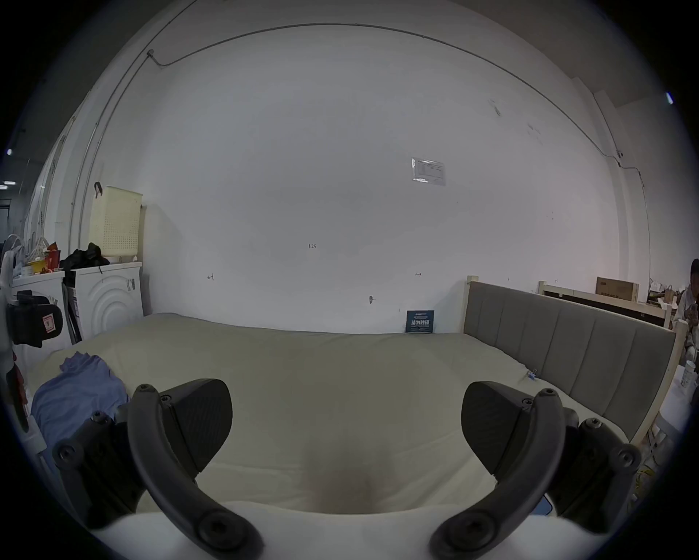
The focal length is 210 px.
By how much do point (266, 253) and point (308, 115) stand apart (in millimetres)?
919

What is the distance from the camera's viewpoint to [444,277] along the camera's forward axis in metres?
1.173

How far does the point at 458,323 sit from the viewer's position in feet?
3.956

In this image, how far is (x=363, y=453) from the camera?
0.336m

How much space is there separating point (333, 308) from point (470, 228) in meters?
0.996

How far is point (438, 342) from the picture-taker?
37.63 inches

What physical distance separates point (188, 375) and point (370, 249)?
1.023 m

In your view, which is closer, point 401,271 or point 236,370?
point 236,370

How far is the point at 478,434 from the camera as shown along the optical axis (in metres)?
0.061

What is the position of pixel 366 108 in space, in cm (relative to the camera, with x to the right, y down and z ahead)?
(10.8, -111.0, 103.5)

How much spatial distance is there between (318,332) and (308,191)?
0.783 m

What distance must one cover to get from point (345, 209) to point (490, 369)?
1030 millimetres

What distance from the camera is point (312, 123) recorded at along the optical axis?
1027 mm

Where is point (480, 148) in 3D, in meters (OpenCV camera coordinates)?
(0.945, -0.958, 1.105)

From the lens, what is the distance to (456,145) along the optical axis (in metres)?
1.096

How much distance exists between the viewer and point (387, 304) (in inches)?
45.81

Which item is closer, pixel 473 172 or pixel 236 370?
pixel 236 370

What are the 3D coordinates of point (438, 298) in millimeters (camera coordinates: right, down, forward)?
(542, 107, 1182)

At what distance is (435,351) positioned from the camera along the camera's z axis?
0.847 metres

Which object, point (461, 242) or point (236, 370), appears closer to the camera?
point (236, 370)

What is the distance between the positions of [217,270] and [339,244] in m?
0.753
